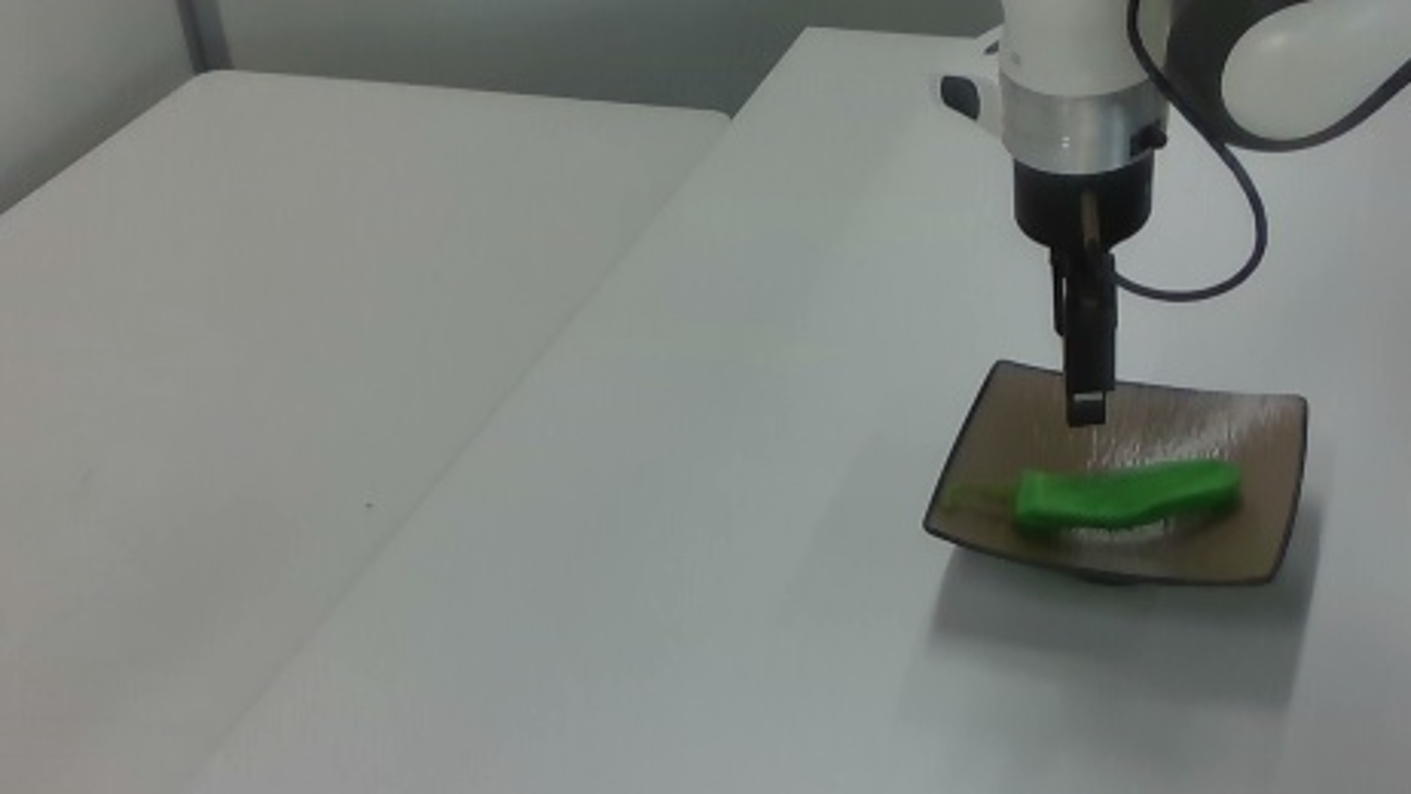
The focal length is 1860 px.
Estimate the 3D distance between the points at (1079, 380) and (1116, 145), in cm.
13.7
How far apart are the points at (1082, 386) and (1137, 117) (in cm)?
15.5
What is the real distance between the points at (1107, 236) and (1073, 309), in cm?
4.4
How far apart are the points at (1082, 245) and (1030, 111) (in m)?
0.089
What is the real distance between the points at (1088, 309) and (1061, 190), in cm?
6.6
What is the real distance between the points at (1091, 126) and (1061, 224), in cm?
6.9
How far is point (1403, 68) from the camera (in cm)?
82.8
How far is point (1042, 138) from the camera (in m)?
0.966
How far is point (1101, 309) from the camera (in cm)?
100.4
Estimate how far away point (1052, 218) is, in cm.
100.6
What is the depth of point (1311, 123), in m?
0.840
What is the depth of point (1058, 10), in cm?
90.8
